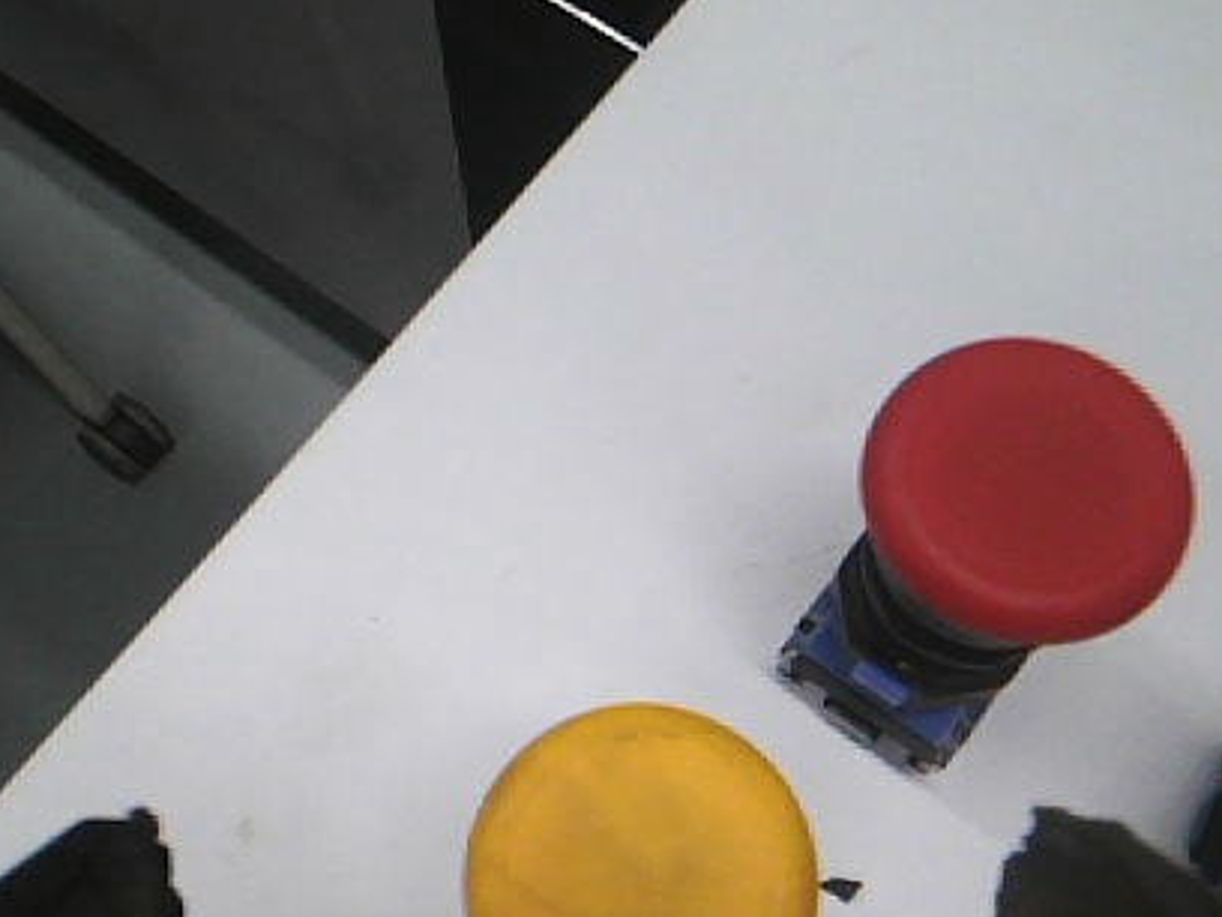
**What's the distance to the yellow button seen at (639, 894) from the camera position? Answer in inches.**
6.1 inches

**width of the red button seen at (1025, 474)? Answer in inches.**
1.5 inches

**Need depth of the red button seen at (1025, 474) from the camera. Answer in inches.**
6.7 inches

